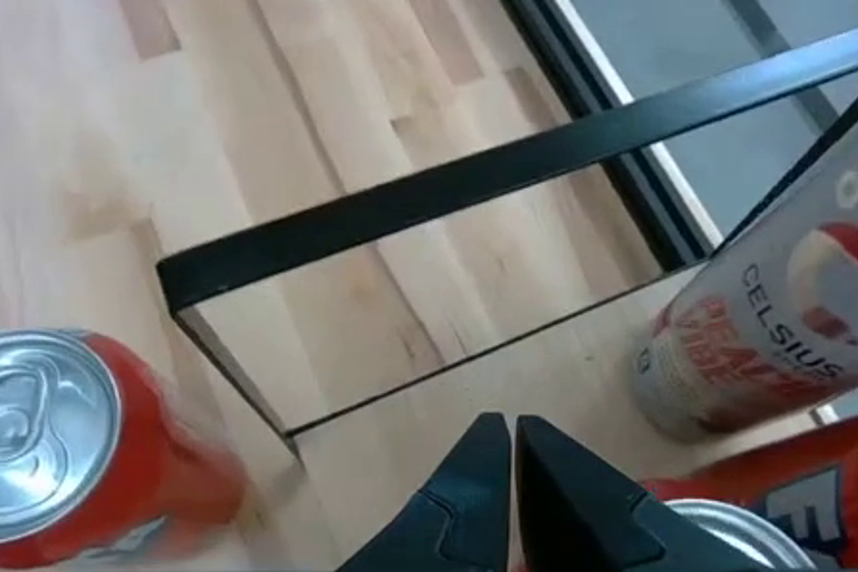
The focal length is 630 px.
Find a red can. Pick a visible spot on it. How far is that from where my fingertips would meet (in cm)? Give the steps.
Where the fingertips would meet: pixel (525, 447), depth ≈ 10.9 cm
Red can: pixel (52, 467), depth ≈ 15.3 cm
Ahead = object depth - fingertip depth = 15.3 - 10.9 = 4.4 cm
Right of the fingertips ≈ -11.2 cm
Down from the fingertips ≈ 1.3 cm
Straight-line distance = √(ahead² + right² + down²) = √(4.4² + (-11.2)² + 1.3²) = 12.1 cm
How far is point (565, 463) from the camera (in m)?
0.08
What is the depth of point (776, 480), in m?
0.17
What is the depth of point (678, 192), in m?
0.33
